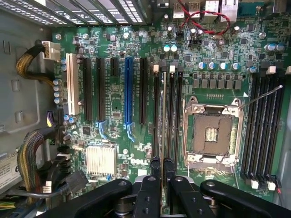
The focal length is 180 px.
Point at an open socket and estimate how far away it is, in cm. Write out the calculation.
Location: (212, 131)
Endpoints: (211, 166), (214, 104)
Apparent size = √((214 - 211)² + (166 - 104)²) = 62 px
True size ≈ 8.5 cm
Distance = focal length · true size / apparent size = 180 · 8.5 / 62 = 24.7 cm
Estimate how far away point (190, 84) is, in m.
0.239
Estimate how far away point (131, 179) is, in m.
0.276
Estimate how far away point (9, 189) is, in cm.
21.3
